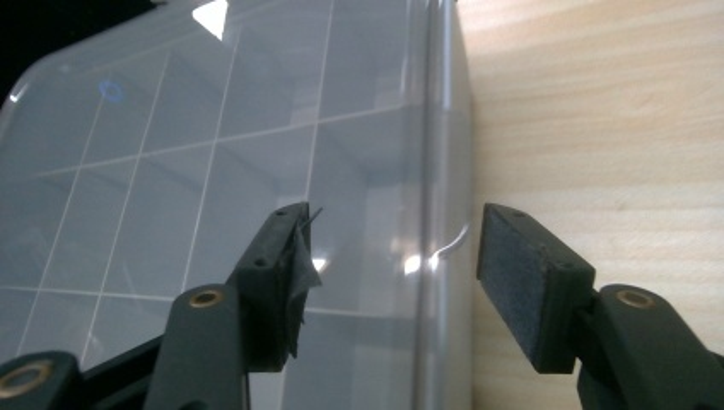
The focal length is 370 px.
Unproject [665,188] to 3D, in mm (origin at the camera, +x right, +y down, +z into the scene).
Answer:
(125, -7, 152)

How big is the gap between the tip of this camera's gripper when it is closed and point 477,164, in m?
0.096

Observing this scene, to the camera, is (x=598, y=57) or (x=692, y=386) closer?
(x=692, y=386)

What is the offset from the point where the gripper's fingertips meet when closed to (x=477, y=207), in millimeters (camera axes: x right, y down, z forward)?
(49, -5, 72)

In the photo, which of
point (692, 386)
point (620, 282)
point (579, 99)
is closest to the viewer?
point (692, 386)

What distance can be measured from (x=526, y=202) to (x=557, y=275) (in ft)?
0.372

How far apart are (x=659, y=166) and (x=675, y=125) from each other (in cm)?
1.9

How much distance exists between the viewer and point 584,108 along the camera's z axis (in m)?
0.174

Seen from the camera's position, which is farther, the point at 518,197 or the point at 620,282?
the point at 518,197

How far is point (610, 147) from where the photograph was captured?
0.165 meters

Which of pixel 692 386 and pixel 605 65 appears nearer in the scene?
pixel 692 386

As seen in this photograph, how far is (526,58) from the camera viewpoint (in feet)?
0.630

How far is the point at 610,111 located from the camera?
0.552 ft

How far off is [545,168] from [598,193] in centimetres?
2.5

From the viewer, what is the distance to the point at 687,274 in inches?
5.60

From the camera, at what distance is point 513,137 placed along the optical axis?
0.185 meters

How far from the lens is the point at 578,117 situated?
0.174 metres

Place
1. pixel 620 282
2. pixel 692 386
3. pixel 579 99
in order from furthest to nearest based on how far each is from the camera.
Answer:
pixel 579 99 → pixel 620 282 → pixel 692 386

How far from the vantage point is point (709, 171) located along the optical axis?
14.7 cm

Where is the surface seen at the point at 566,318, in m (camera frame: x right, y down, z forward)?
(0.040, 0.022, 0.072)

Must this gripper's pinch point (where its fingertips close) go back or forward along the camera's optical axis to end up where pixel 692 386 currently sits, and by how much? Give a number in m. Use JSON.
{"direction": "back", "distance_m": 0.063}

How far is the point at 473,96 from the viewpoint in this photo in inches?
7.88

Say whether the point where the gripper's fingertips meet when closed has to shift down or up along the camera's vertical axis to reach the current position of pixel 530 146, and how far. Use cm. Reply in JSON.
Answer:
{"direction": "up", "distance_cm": 3.5}

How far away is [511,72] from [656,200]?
0.091 metres

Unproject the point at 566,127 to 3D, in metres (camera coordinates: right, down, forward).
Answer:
(0.097, -0.037, 0.175)

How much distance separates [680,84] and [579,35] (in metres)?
0.050
